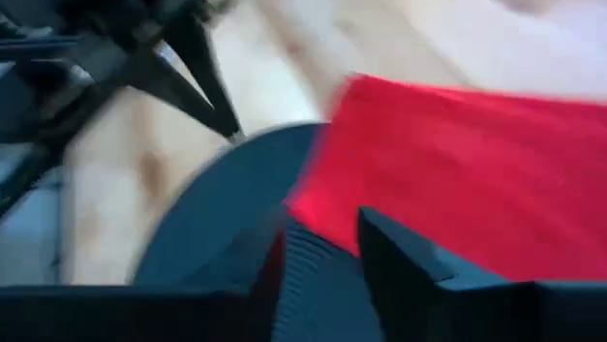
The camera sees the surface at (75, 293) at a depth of 3 centimeters.
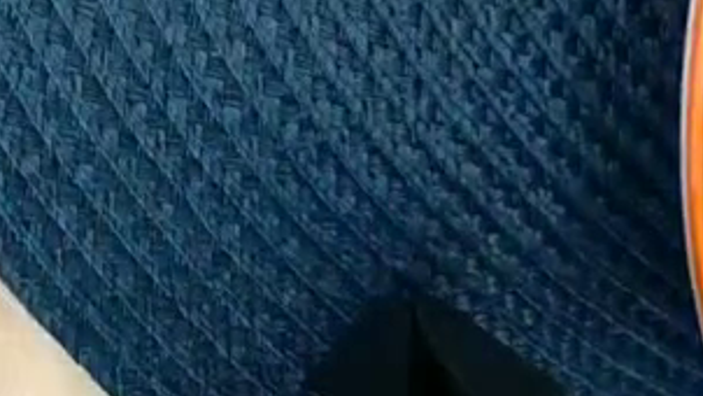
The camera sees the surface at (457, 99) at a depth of 11 centimeters.
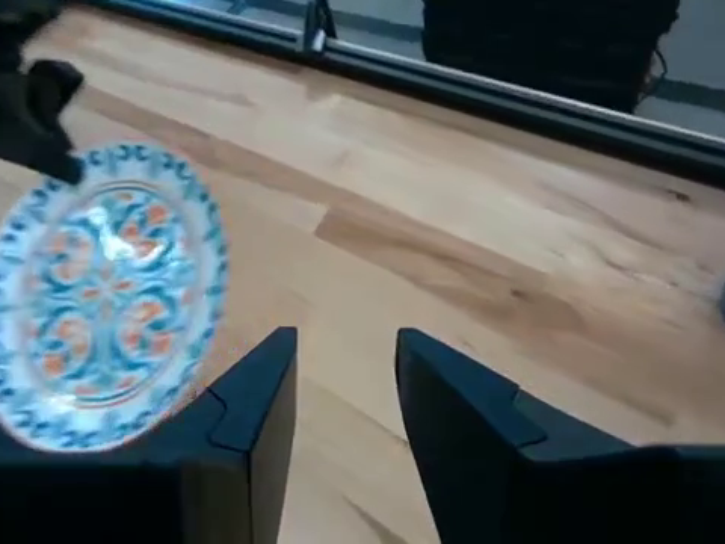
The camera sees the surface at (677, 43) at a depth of 139 centimeters.
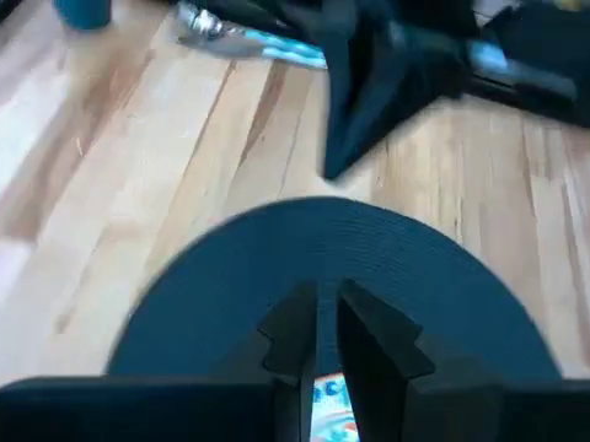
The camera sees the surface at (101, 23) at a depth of 44 centimeters.
